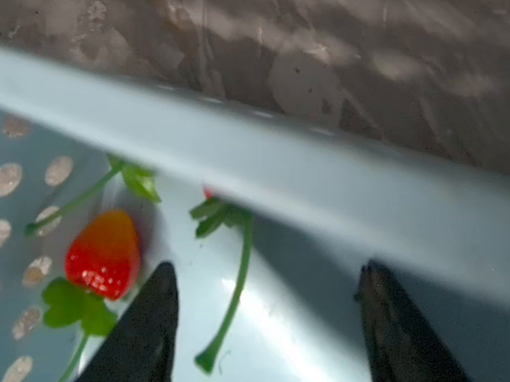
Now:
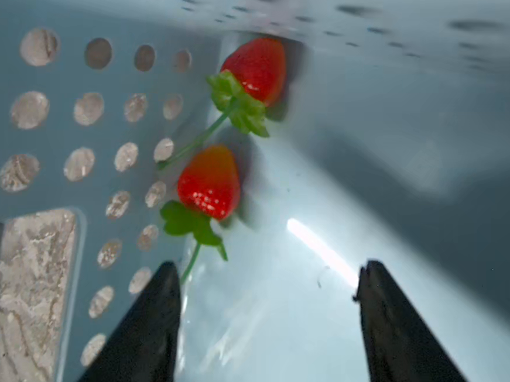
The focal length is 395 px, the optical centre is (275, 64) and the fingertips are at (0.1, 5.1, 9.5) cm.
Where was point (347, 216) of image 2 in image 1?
[255, 290]
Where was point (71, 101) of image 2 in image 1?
out of view
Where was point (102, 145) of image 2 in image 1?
out of view
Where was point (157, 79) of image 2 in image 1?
[37, 141]
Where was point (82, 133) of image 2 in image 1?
out of view
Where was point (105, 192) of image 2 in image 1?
out of view
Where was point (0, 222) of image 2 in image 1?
out of view
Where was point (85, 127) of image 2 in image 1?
out of view
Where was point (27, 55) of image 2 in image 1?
out of view
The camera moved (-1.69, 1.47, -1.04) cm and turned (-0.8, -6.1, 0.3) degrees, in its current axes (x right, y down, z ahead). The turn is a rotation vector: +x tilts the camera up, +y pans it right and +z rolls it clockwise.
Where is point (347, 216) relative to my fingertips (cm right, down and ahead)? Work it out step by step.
Same point in image 1: (255, 290)
Lens distortion: small
Without the rotation = (255, 290) rotated by (0.8, 6.1, -0.3) degrees = (298, 283)
Disparity in y = 283 - 216 = 67 px
Pixels from centre = 283 - 64 = 219 px
Depth = (focal length * move down - pixels from centre * move ahead) / disparity = (395 * 1.47 - 219 * (-1.04)) / 67 = (580.65 - (-227.76)) / 67 = 808.41 / 67 = 12.1 cm
Right of the camera ~ 2.2 cm
Down from the camera ~ 4.4 cm
Offset = (right, down, depth) - fingertips = (2.2, 4.4, 12.1) - (0.1, 5.1, 9.5) = (2.1, -0.7, 2.6) cm
If I closed now, would that point be between the fingertips? no
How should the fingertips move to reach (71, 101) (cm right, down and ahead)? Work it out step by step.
Same point in image 1: out of view, so can't triangulate
Estimated depth ~ 10.8 cm
Right of the camera = (x - centre x) * depth / focal length = (71 - 275) * 10.8 / 395 = -5.6 cm
Down from the camera = (y - centre y) * depth / focal length = (101 - 64) * 10.8 / 395 = 1.0 cm
Offset = (right, down, depth) - fingertips = (-5.6, 1.0, 10.8) - (0.1, 5.1, 9.5) = (-5.7, -4.1, 1.3) cm
If I closed now, would that point be between the fingertips? no
